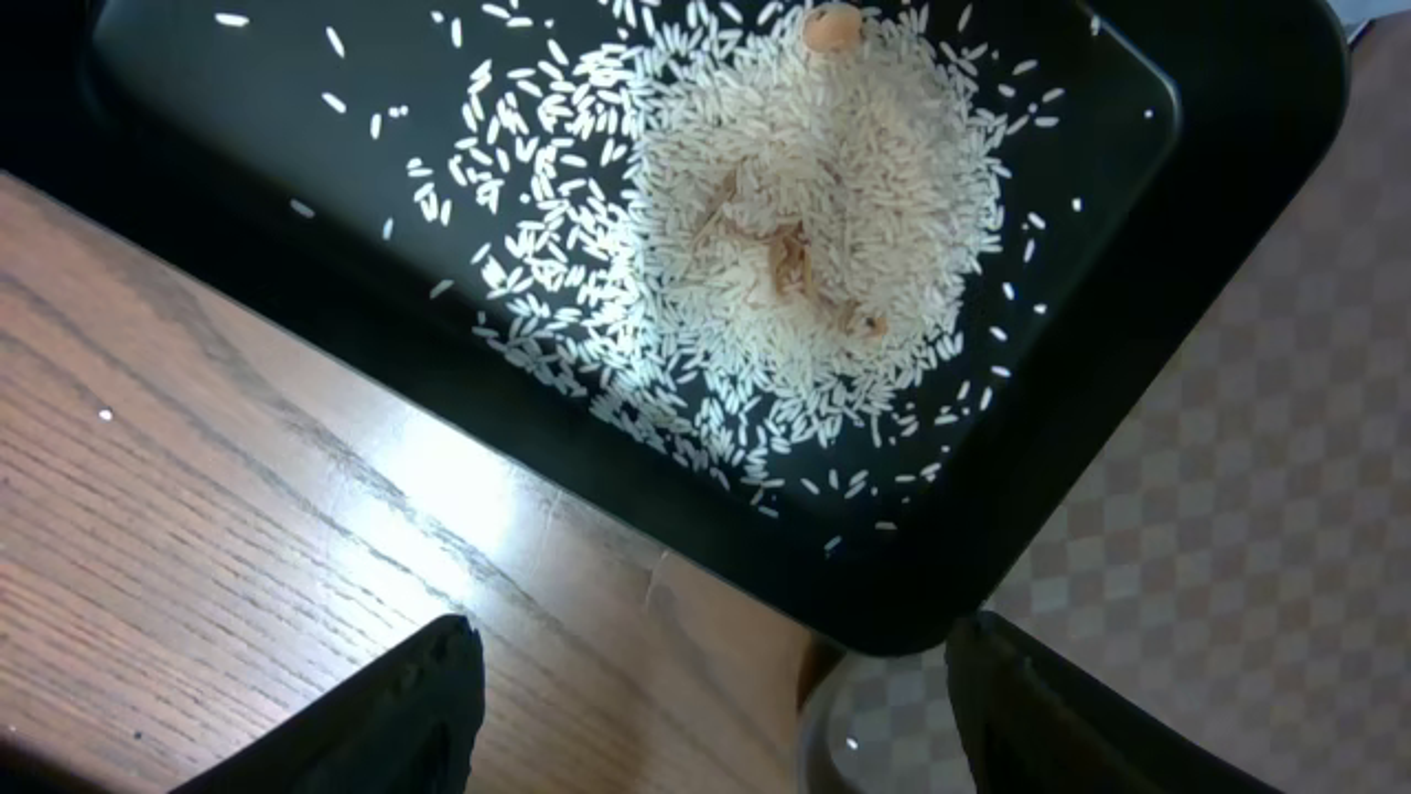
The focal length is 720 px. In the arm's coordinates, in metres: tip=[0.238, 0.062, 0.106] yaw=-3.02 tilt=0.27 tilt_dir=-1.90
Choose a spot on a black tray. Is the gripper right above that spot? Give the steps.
Black tray: at (878, 594)
Going straight down, the gripper lands at: (660, 431)
Offset right in the image ≈ 0.063 m
Offset up in the image ≈ -0.047 m
Image right, in the arm's axes = (cos(yaw), sin(yaw)) = (cos(-3.02), sin(-3.02)) = (-0.993, -0.121)
Image up, in the arm's axes = (-sin(yaw), cos(yaw)) = (0.121, -0.993)
Move = offset right · image right + offset up · image up = 0.063 · (-0.993, -0.121) + (-0.047) · (0.121, -0.993) = (-0.068, 0.039) m
Target = tip + move = (0.238, 0.062) + (-0.068, 0.039) = (0.170, 0.101) m
Distance to move = √((-0.068)² + 0.039²) = 0.078 m
Lined up (within 0.02 m)? 0.078 ≥ 0.02, so no
